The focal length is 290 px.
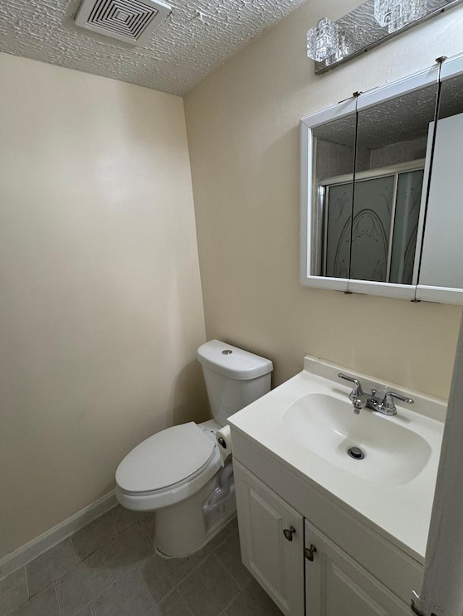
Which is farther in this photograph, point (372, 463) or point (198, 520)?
point (198, 520)

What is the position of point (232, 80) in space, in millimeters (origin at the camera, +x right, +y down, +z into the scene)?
(3, -981, 1216)

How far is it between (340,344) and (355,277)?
0.90 ft

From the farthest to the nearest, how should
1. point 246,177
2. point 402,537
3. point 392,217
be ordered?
point 246,177
point 392,217
point 402,537

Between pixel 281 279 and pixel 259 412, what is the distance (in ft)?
1.86

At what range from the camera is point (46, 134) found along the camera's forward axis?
44.3 inches

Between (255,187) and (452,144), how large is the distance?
2.24 feet

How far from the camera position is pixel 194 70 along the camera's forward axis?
1255 mm

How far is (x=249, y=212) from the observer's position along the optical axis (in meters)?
1.32

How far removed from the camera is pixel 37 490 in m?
1.36

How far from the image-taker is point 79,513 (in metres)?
1.51

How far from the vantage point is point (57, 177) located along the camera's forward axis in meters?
1.18

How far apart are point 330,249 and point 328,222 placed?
10cm

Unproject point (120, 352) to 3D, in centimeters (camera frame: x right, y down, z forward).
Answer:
(-59, 23, 149)

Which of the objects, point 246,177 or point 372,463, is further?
point 246,177

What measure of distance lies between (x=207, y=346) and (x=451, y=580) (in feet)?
4.35

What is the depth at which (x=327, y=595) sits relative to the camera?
2.79 feet

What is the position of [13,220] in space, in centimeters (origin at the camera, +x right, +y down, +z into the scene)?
(-87, -35, 110)

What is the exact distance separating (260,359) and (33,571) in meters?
1.45

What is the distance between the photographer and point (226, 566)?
132 cm

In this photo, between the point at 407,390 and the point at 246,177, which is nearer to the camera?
the point at 407,390

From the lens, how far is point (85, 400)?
141 centimetres

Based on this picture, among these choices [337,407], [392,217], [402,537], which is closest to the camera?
[402,537]
